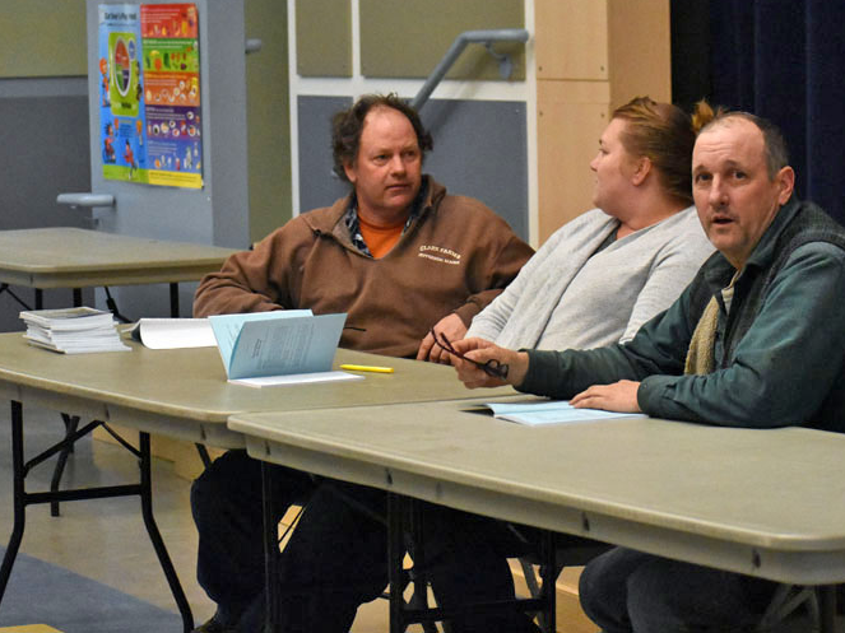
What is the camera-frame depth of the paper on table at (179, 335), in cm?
596.4
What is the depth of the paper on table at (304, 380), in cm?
513.4
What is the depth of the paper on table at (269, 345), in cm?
511.0
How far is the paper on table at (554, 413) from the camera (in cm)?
442.2
